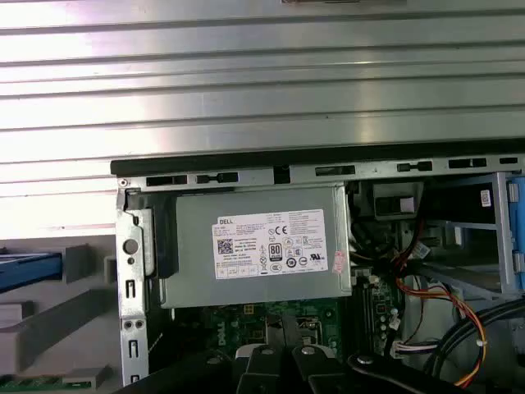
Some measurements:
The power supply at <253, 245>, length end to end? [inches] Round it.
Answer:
5 in.
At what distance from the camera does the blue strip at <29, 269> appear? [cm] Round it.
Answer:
29 cm.
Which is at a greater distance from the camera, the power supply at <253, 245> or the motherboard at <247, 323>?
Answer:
The motherboard.
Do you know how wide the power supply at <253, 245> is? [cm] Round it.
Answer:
8 cm.
